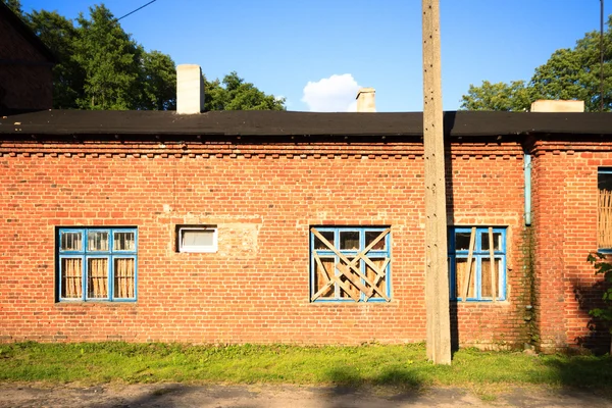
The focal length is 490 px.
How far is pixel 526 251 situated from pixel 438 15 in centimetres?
485

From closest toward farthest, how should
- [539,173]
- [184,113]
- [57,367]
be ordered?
[57,367], [539,173], [184,113]

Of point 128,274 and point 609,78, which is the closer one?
point 128,274

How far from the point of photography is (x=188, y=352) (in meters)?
8.95

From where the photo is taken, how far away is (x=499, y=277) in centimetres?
973

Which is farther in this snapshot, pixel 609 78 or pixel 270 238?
pixel 609 78

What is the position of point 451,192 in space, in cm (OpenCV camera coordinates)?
(286, -23, 959)

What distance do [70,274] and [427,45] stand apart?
7830mm

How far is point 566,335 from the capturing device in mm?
9070

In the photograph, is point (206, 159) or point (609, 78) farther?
point (609, 78)

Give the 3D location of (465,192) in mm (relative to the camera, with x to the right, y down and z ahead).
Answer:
(3144, -231, 9609)

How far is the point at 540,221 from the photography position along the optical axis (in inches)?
361

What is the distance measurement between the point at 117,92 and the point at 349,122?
24974 millimetres

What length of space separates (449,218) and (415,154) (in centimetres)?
142

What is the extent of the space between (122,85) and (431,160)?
28045 mm

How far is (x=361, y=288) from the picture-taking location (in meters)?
9.54

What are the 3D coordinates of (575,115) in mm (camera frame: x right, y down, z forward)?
(6000, -1962, 10852)

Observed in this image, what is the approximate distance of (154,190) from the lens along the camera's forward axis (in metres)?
9.51

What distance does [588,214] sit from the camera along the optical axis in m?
9.21

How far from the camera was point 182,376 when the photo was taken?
7.53 metres

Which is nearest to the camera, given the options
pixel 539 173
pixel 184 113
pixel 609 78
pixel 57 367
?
pixel 57 367

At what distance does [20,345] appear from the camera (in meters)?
9.09

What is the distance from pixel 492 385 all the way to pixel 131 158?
7.50 meters
